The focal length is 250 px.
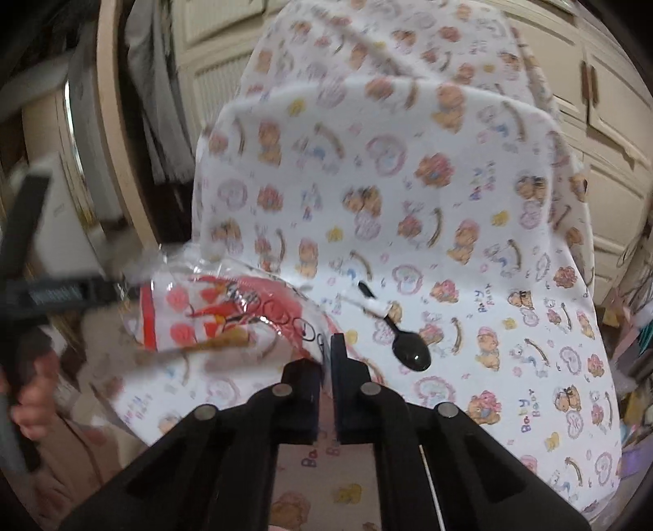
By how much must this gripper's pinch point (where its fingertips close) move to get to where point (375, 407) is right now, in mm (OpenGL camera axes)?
(15, -6, 58)

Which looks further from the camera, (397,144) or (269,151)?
(269,151)

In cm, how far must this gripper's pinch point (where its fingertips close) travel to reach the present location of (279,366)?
8.5

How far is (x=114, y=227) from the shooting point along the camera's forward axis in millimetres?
1692

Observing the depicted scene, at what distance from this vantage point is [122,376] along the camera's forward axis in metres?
0.18

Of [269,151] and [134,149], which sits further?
[134,149]

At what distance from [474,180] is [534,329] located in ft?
0.54

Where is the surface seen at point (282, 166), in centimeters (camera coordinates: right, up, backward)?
(-4.1, 10.6, -22.6)

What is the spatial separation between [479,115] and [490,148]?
0.097ft

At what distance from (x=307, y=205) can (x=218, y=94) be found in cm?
43.4

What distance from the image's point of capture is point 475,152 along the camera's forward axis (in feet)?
0.53

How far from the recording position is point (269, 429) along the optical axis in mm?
60

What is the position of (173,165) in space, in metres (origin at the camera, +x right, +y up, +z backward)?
(-0.378, 0.276, -0.499)

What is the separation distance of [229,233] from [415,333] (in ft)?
0.77

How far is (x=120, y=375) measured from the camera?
17.9 cm

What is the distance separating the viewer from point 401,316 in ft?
0.74

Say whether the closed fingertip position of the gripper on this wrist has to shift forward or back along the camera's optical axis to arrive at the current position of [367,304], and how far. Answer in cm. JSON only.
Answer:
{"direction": "forward", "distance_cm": 10.8}

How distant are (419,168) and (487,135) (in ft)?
0.23

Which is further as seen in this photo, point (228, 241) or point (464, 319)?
point (228, 241)

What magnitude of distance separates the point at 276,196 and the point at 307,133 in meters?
0.08

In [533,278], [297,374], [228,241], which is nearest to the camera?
[297,374]

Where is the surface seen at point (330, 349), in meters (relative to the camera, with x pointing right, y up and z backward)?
(0.003, -0.034, -0.112)

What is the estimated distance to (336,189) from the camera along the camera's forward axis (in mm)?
225

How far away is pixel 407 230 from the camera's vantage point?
227mm

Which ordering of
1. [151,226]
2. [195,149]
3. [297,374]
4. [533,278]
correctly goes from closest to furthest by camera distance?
[297,374], [533,278], [151,226], [195,149]

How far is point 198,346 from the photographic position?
211 mm

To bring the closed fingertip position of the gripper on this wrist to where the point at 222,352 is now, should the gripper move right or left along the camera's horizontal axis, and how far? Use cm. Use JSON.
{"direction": "left", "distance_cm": 9.4}
